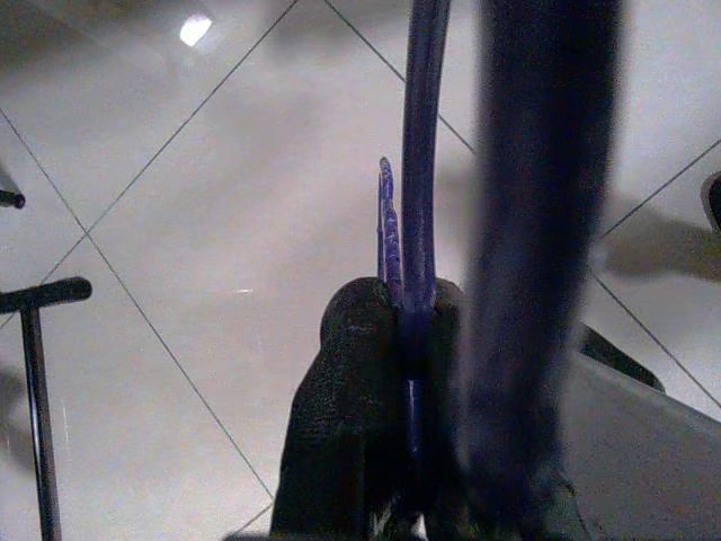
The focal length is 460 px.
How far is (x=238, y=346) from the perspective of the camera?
0.720m

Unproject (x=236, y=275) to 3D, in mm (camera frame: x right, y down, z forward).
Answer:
(-193, 6, 725)

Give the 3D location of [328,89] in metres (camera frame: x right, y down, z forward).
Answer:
(-0.045, -0.275, 0.691)

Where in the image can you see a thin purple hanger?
(420, 134)

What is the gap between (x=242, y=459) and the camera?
2.350 feet

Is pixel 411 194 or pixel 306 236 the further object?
pixel 306 236

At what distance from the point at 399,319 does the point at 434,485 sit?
0.025 m

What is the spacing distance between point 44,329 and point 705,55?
110.9cm

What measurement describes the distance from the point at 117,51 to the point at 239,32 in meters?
0.256

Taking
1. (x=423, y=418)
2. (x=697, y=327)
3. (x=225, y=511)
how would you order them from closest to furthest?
(x=423, y=418) → (x=697, y=327) → (x=225, y=511)

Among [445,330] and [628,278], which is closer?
[445,330]

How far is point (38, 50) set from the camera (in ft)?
2.870

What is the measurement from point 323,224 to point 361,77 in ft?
0.742

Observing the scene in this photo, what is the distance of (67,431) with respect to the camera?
0.824 m

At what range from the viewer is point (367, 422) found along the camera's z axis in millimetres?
57

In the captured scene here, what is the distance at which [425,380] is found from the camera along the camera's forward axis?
0.068 meters

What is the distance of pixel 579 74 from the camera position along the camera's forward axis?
0.089m

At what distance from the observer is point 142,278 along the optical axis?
2.554ft
